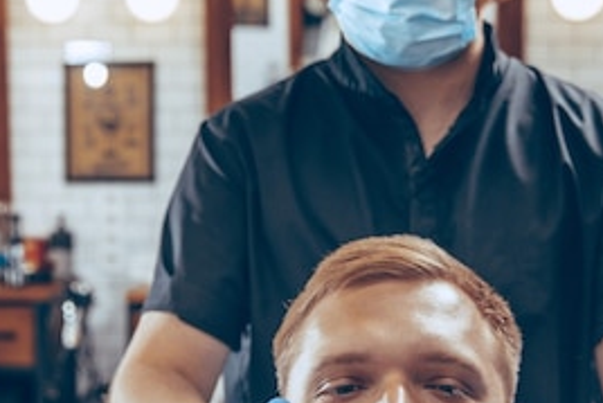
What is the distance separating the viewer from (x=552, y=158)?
1501mm

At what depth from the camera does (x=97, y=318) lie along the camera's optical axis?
4.19 meters

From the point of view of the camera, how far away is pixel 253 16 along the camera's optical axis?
4.06 meters

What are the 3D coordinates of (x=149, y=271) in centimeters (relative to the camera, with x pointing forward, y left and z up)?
(413, 54, -25)

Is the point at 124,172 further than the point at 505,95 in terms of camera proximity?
Yes

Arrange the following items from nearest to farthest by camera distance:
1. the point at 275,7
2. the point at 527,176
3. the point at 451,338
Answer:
the point at 451,338 < the point at 527,176 < the point at 275,7

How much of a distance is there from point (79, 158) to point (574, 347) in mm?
2930

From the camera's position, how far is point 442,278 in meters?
1.28

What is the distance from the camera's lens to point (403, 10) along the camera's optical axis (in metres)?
1.50

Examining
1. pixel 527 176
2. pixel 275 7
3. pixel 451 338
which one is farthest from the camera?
pixel 275 7

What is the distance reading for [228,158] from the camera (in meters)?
1.55

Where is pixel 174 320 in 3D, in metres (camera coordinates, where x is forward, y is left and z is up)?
(1.49, 0.16, -0.15)

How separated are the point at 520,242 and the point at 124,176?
9.41ft

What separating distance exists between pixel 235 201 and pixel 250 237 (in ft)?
0.17

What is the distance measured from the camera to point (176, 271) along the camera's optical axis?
4.98 feet

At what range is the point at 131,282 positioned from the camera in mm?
4174

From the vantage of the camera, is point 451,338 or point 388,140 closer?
point 451,338

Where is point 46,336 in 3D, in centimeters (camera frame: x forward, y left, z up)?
(376, 83, -44)

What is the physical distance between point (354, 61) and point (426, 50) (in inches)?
4.0

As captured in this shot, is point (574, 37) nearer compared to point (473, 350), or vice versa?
point (473, 350)

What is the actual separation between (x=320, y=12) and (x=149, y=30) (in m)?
0.63

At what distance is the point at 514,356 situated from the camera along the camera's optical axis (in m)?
1.34

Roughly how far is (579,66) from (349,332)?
3047 millimetres
